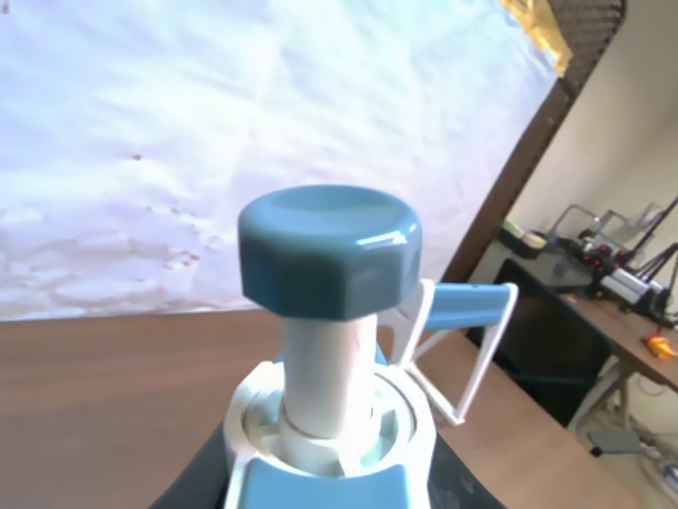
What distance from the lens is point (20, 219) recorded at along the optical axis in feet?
1.659

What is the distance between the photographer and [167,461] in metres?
0.513

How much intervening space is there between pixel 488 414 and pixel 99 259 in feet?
2.613

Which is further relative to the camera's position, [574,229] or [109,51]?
[574,229]

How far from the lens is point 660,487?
7.720ft

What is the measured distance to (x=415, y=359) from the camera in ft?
3.274

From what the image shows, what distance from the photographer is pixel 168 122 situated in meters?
0.560

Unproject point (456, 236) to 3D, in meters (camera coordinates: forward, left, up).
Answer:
(1.246, -0.313, 0.047)

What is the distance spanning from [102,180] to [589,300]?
2.301 m

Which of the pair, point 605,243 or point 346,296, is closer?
point 346,296

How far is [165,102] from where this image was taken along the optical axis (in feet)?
1.788

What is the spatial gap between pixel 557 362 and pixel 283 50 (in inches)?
44.87

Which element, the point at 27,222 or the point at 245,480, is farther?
the point at 27,222

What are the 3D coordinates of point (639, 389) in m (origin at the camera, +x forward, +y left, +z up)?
(2.864, -1.814, -0.818)

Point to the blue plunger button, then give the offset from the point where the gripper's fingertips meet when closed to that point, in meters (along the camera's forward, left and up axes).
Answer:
(328, 253), offset (-0.036, -0.004, 0.036)

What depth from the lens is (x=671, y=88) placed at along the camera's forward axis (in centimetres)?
318.9

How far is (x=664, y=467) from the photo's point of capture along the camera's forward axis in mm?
2529

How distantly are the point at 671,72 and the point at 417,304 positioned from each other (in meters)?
3.426
